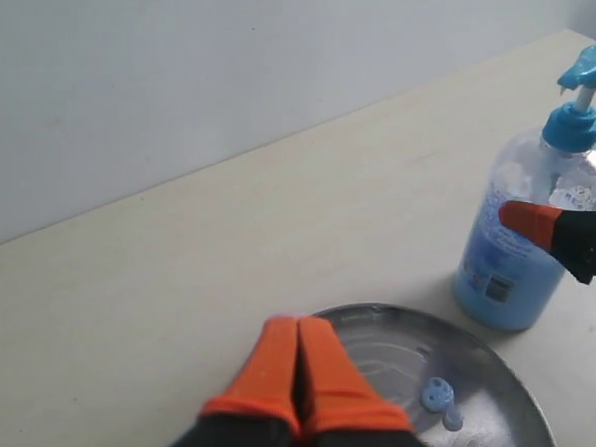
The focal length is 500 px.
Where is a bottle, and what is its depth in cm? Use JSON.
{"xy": [507, 279], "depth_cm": 43.3}
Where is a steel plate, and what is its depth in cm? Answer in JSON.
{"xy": [402, 348], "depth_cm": 47.1}
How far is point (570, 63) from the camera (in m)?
0.83
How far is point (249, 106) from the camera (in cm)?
63.0
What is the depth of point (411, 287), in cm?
52.3
